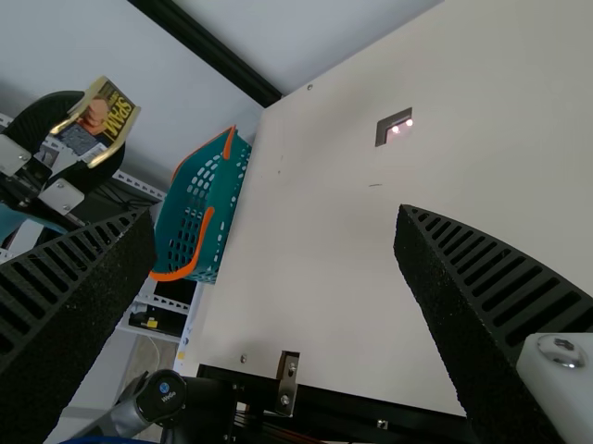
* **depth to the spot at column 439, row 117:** 0.50 metres.
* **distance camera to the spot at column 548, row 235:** 0.35 metres.
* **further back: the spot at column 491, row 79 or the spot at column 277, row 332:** The spot at column 277, row 332.
